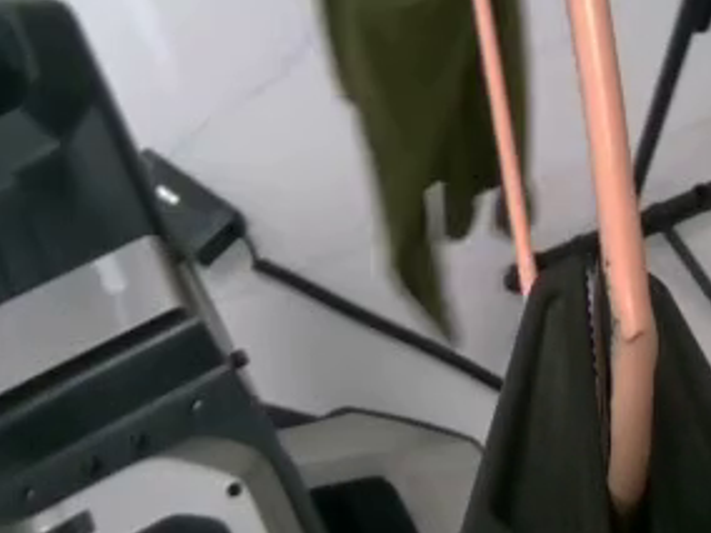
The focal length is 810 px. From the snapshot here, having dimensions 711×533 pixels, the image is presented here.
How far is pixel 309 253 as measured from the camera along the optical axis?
1311 millimetres

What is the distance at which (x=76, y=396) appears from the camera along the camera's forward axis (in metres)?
0.458

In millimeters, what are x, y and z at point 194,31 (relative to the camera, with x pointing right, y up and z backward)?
(-275, 421, -1553)

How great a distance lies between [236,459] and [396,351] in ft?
2.571

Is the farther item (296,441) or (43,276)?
(296,441)

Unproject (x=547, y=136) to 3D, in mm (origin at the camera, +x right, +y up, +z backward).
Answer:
(337, 228, -1383)

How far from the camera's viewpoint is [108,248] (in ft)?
1.591

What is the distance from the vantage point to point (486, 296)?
1248 mm

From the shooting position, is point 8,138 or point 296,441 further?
point 296,441

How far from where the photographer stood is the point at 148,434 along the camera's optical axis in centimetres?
45.7

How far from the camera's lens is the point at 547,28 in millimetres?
1497

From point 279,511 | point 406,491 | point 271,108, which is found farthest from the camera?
point 271,108

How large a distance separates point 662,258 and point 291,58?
0.745 m

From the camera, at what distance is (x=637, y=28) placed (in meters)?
1.485

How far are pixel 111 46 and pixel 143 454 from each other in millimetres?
1237

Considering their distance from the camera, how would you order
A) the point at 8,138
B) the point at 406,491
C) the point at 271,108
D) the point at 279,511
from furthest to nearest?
the point at 271,108, the point at 406,491, the point at 8,138, the point at 279,511

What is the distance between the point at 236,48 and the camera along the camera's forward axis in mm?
1524

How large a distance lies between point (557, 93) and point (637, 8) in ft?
0.901

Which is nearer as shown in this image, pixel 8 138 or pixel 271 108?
pixel 8 138

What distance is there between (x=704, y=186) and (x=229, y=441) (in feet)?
3.494

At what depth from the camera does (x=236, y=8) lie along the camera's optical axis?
1569 mm

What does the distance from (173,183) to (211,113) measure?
18.4 cm

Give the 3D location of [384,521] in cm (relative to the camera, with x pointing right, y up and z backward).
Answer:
(3.3, -26.9, -84.7)
